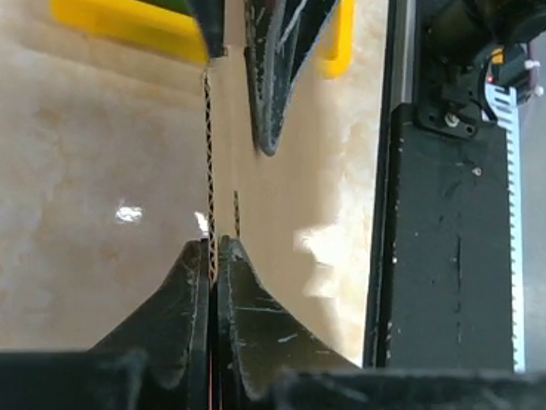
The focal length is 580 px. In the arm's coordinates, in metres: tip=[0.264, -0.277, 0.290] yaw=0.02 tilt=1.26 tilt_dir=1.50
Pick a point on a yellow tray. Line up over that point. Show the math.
Yellow tray: at (91, 2)
Where the gripper would land: (119, 350)
Gap right in the image ~ -0.039 m
Gap up in the image ~ 0.231 m
Image right, in the arm's axes = (cos(yaw), sin(yaw)) = (cos(0.02), sin(0.02)) = (1.000, 0.020)
Image up, in the arm's axes = (-sin(yaw), cos(yaw)) = (-0.020, 1.000)
Move = gap right * image right + gap up * image up = -0.039 * (1.000, 0.020) + 0.231 * (-0.020, 1.000) = (-0.044, 0.230) m
New position = tip + move = (0.264, -0.277) + (-0.044, 0.230) = (0.220, -0.047) m
Length of the move = sqrt((-0.044)**2 + 0.230**2) = 0.234 m
Lined up to begin with (within 0.02 m)? 0.234 >= 0.02, so no
